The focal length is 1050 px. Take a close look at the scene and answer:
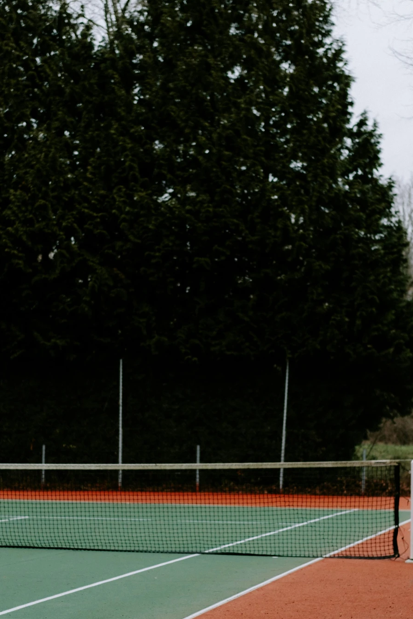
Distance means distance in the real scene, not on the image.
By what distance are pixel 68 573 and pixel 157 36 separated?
1442cm

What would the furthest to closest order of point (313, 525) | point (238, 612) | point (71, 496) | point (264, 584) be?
point (71, 496), point (313, 525), point (264, 584), point (238, 612)

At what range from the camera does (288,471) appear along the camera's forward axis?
20331 mm

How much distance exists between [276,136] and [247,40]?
81.1 inches

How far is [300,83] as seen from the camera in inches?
825

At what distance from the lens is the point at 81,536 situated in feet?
44.5

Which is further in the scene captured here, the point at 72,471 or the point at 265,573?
the point at 72,471

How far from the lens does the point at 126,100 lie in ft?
70.5

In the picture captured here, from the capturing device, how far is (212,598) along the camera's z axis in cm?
873

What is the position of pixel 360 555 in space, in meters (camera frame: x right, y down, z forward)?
(1.71, 2.72, 11.59)

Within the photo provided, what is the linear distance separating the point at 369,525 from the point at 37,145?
10880 mm

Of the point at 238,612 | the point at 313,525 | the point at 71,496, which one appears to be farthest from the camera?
the point at 71,496

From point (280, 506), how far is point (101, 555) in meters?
7.00

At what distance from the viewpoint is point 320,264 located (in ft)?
65.1

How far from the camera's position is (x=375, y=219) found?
20347 millimetres

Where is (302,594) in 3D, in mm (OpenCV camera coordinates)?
(828, 2443, 8931)

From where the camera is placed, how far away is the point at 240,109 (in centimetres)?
2090

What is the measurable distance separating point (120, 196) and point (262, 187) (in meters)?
2.80

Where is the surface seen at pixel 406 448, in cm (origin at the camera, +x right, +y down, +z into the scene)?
(569, 396, 2990)

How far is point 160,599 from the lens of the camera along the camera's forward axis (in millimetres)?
8667

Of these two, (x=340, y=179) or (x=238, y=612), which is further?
(x=340, y=179)

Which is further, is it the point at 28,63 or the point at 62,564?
the point at 28,63

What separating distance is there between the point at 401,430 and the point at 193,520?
1620 centimetres
